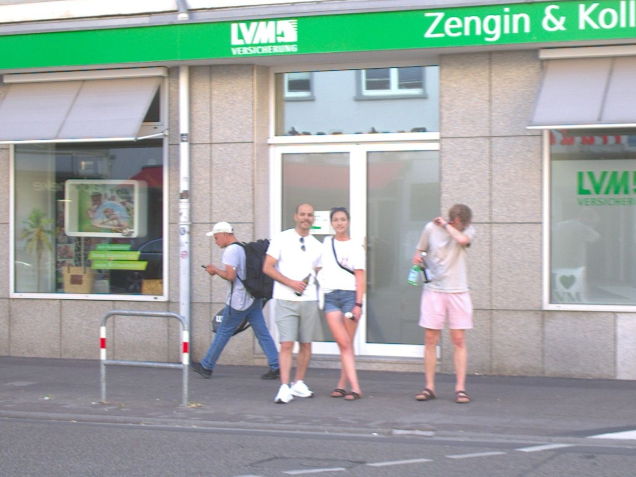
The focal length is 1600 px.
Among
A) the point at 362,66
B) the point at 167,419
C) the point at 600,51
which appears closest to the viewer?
the point at 167,419

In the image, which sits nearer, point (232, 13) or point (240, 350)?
point (240, 350)

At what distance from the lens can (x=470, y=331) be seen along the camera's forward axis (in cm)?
1421

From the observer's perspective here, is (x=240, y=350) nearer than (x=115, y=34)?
Yes

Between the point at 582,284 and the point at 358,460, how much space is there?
16.6ft

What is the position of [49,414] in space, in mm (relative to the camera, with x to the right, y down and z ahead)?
(-2412, 1568, 14451)

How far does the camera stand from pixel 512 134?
1612 cm

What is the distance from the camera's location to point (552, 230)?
1594 centimetres

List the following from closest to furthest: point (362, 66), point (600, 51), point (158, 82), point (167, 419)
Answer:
point (167, 419) → point (600, 51) → point (362, 66) → point (158, 82)

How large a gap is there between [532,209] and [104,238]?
553cm

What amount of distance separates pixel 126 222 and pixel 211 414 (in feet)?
16.4

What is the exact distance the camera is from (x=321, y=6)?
17068 millimetres

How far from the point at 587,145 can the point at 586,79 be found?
1.37 metres

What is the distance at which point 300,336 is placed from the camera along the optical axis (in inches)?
574

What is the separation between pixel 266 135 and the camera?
17365 mm

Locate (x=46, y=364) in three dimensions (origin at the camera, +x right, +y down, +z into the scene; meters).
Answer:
(-3.16, 1.46, 18.67)

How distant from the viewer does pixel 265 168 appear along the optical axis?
1738 centimetres

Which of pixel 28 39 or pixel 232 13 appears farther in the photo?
pixel 28 39

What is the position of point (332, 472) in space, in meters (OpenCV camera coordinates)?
(0.10, 1.59, 10.97)

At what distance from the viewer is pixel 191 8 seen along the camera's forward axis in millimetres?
17701

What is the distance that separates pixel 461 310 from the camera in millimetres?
14262

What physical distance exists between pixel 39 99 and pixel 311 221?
5.24 metres

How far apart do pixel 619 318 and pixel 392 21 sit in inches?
148
